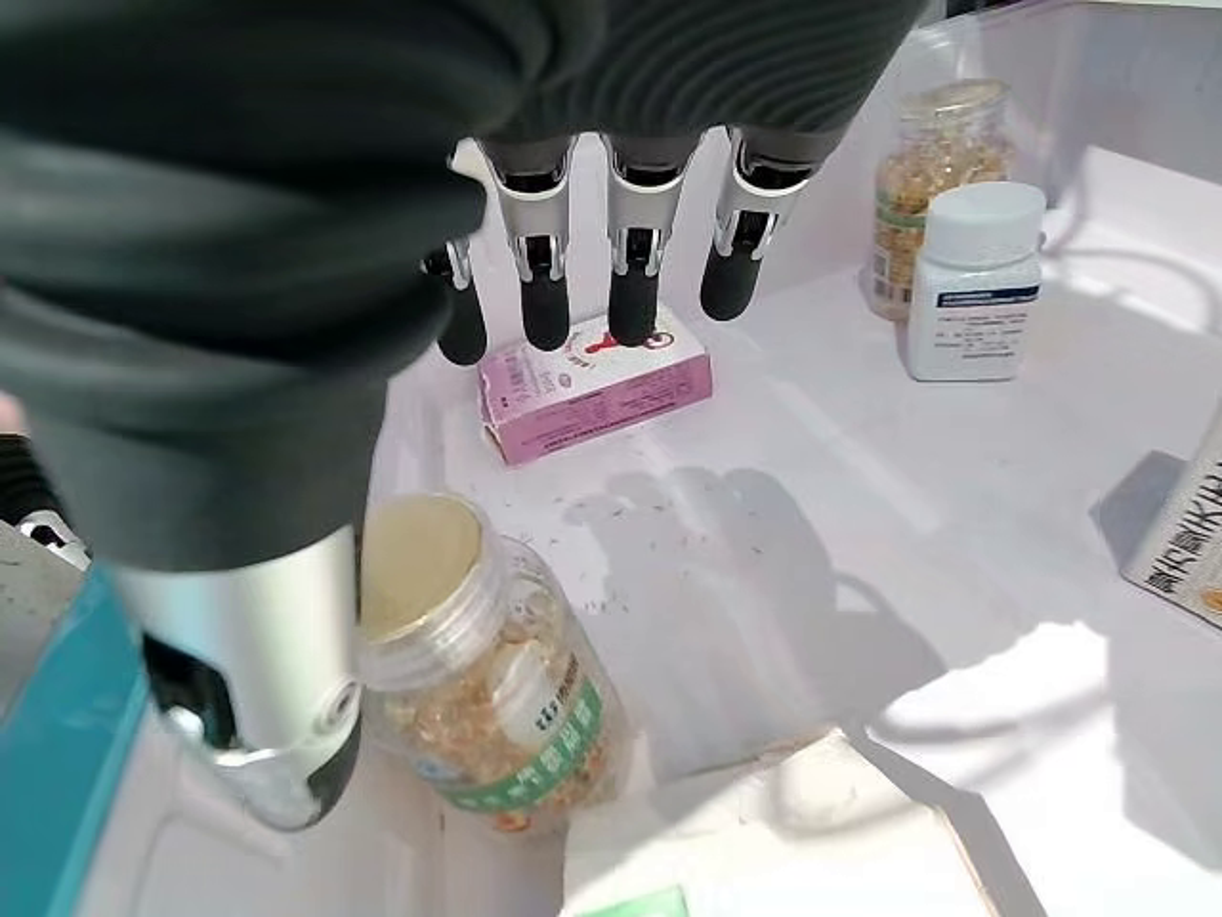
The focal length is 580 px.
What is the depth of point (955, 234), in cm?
21.9
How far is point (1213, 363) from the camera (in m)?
0.22
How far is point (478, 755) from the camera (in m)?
0.13
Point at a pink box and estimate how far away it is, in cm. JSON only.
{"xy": [594, 390], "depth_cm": 26.8}
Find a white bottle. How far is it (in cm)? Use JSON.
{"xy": [976, 281], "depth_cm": 22.3}
